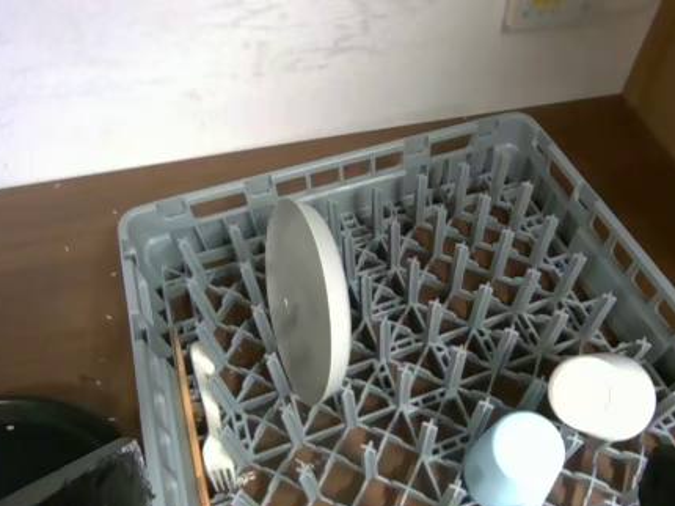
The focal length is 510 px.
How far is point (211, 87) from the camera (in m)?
0.65
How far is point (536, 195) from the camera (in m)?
0.65
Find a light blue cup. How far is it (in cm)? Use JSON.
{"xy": [514, 461], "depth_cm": 39.0}
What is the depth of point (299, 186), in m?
0.61
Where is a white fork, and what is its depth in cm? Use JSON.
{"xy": [215, 440], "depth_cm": 47.4}
